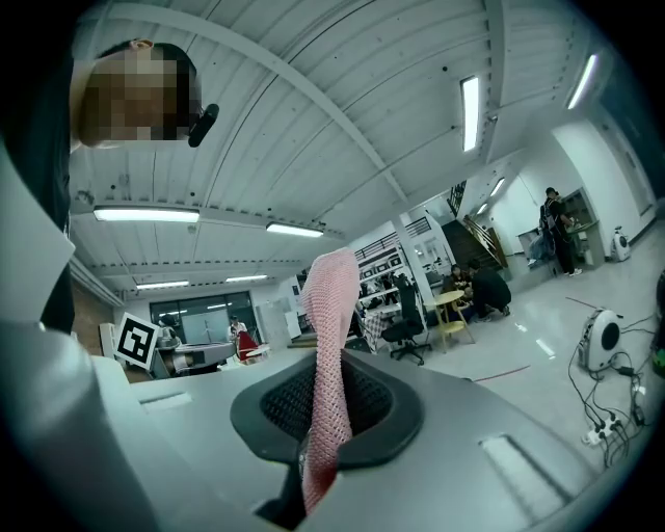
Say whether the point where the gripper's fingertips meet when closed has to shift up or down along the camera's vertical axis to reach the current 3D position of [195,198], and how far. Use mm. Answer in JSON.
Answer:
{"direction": "up", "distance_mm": 975}

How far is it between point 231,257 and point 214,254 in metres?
0.452

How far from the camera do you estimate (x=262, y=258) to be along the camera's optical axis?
13.231 ft

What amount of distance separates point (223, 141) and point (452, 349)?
359.4cm

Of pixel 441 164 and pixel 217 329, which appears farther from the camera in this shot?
pixel 217 329

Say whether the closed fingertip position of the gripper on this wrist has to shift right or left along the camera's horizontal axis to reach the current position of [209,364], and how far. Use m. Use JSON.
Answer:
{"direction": "left", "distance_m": 0.184}

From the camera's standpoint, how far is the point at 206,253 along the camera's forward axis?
2.747 meters

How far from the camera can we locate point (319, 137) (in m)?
1.454

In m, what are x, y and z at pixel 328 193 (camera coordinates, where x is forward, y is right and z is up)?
(2.498, -0.059, 1.293)

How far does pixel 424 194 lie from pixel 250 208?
3454 mm

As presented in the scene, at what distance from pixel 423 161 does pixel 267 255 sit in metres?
4.026

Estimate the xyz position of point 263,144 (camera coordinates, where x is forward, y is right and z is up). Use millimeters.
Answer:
(1320, -727, 1322)

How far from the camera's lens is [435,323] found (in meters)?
2.795

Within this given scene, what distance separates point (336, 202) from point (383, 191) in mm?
1010

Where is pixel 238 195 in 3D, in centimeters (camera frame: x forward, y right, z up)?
(184.6, -128.4, 101.8)

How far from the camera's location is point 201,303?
4.033 m

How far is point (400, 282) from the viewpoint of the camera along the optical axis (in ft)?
7.286

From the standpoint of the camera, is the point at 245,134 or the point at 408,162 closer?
the point at 245,134

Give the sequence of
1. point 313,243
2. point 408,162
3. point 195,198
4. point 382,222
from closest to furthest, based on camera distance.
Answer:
1. point 195,198
2. point 408,162
3. point 382,222
4. point 313,243

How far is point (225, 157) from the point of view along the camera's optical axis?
4.143 ft

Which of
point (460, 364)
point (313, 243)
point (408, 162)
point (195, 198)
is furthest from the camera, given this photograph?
point (313, 243)

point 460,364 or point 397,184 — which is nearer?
point 460,364

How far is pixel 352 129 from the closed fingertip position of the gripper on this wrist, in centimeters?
188.8

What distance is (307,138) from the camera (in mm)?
1425

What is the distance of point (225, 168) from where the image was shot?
138.9 cm

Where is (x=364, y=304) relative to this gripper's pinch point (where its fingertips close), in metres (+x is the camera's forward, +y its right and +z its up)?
(2.437, 0.536, -0.526)

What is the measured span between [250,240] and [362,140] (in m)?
2.691
